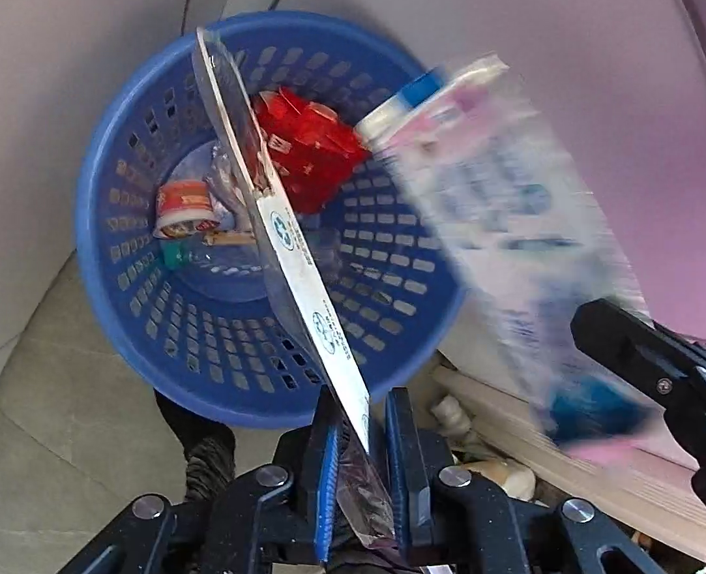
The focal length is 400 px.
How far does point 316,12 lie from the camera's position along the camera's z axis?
0.766ft

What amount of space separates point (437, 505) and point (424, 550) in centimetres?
1.1

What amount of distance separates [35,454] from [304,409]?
74.3 centimetres

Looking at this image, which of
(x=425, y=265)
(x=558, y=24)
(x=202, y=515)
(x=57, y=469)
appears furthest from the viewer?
(x=57, y=469)

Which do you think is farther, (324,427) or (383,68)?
(383,68)

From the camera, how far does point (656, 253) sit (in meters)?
0.205

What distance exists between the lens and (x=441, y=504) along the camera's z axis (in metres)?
0.068

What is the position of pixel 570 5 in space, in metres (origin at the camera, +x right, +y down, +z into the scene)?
(0.095, -0.126, 0.127)

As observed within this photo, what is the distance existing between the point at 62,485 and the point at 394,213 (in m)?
0.878

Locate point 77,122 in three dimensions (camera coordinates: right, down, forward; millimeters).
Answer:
(-197, -119, 221)

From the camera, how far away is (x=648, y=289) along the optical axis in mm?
232

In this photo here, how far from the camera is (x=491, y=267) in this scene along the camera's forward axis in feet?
0.508

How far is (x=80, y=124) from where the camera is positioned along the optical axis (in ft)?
0.746

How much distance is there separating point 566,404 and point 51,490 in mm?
972

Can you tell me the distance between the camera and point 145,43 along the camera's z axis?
21.5 cm

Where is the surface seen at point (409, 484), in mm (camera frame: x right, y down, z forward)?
(11, 38, 71)

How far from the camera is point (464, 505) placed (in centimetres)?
6.3

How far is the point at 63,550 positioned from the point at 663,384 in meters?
1.139

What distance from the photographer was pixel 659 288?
0.729ft

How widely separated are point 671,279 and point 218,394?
0.322 meters

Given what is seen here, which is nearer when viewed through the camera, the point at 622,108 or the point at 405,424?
the point at 405,424

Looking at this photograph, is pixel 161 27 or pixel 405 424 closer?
pixel 405 424

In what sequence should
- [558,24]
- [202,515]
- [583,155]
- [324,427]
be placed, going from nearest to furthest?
[202,515] < [324,427] < [558,24] < [583,155]
